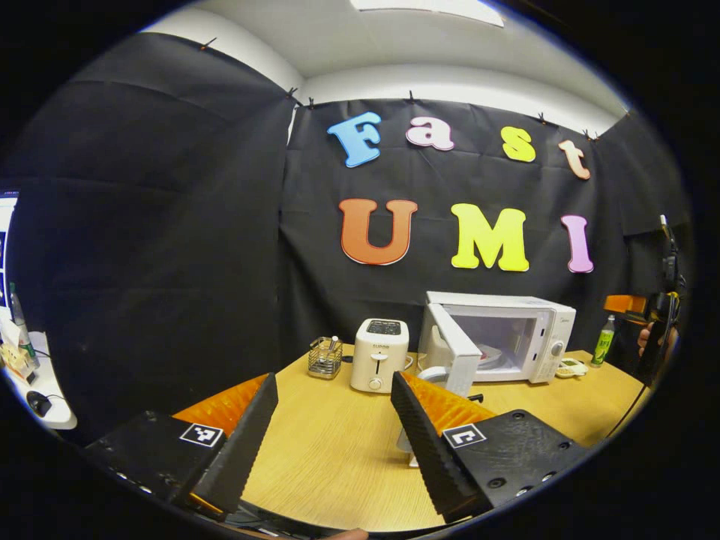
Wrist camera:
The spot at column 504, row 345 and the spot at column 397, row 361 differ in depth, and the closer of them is the spot at column 397, row 361.
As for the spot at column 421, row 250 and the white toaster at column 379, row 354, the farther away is the spot at column 421, row 250.
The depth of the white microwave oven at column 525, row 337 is 50.5 centimeters.
